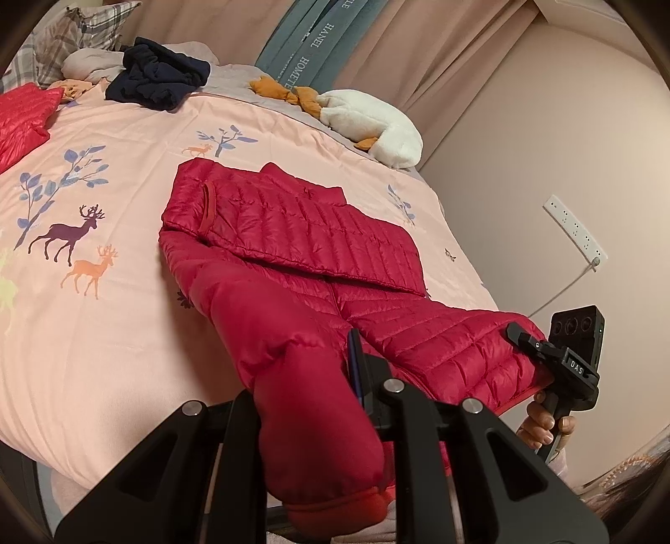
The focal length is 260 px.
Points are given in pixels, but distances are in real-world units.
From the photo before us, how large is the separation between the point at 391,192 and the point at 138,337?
863mm

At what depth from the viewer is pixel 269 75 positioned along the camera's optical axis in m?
1.046

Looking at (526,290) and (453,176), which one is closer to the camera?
(526,290)

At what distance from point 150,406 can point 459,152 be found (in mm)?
1791

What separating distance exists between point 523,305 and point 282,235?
1201 millimetres

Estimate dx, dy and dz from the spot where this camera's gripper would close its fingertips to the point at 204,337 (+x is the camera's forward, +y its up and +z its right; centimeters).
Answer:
(8.4, -2.6, -12.0)

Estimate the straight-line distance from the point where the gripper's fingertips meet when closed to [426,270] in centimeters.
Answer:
49.2

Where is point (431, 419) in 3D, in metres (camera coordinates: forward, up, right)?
(0.061, -0.042, 0.028)

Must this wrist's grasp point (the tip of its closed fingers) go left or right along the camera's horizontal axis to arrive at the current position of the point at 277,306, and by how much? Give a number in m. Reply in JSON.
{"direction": "left", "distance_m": 0.021}

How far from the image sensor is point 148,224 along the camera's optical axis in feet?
0.847

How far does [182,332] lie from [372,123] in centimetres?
91.1

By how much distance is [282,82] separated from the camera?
111.2 cm

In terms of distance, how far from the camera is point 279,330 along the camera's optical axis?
8.2cm

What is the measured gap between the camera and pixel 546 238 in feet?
2.959

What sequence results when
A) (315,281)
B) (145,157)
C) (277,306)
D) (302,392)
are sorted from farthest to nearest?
(145,157) > (315,281) > (277,306) > (302,392)

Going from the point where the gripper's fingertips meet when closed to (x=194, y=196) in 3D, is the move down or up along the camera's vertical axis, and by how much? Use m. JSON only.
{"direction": "up", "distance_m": 0.113}

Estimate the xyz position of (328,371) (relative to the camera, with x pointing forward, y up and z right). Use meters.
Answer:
(0.074, -0.030, -0.001)

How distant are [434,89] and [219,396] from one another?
1746 mm

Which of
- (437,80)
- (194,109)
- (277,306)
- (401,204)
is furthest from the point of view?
(437,80)

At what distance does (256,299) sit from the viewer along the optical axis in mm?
97

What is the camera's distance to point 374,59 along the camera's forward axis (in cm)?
105.6

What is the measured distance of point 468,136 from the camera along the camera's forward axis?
4.357 feet

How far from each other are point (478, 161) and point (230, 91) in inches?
53.81

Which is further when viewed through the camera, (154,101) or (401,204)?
(401,204)

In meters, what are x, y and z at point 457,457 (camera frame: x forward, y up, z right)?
(0.055, -0.055, 0.037)

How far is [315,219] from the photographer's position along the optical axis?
31.2cm

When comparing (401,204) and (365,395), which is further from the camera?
(401,204)
